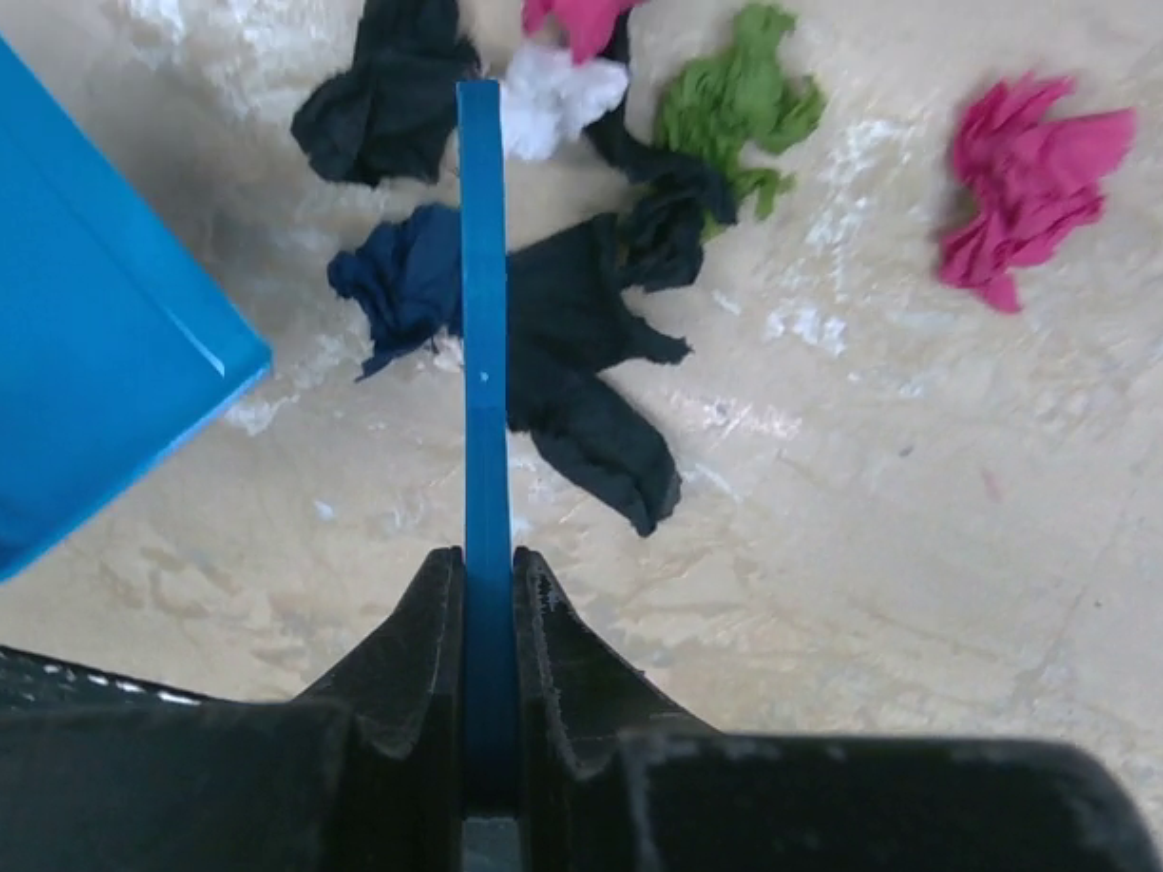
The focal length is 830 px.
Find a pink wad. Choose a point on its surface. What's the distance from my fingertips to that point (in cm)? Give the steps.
Where the fingertips would meet: pixel (487, 613), depth ≈ 14.8 cm
Pink wad: pixel (1034, 166), depth ≈ 23.5 cm
Ahead = object depth - fingertip depth = 23.5 - 14.8 = 8.7 cm
Right of the fingertips ≈ 15.6 cm
Down from the fingertips ≈ -11.3 cm
Total distance = √(ahead² + right² + down²) = √(8.7² + 15.6² + (-11.3)²) = 21.1 cm
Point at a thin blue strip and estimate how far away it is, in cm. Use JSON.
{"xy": [491, 631], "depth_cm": 10.4}
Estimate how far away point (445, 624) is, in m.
0.105
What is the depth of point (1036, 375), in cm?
28.3
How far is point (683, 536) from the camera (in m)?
0.318
